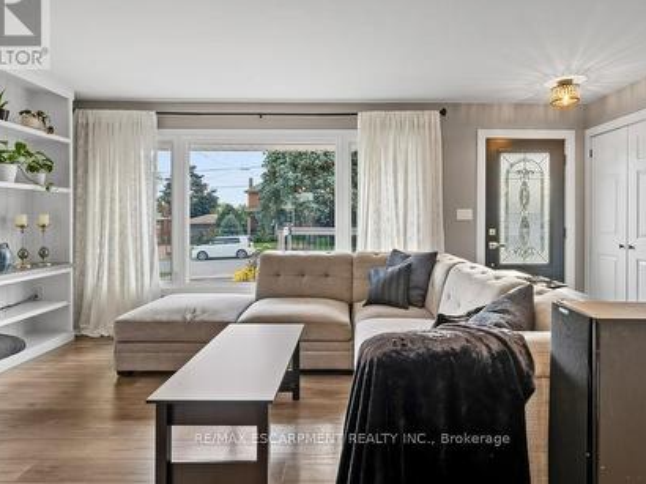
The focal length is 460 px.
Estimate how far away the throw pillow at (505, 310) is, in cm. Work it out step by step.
Opposite edges: (467, 321), (535, 321)
True size ≈ 28.6 cm
Apparent size = 535 − 467 = 68 px
Distance from the camera = focal length × true size ÷ apparent size = 460 × 28.6 ÷ 68 = 193.5 cm
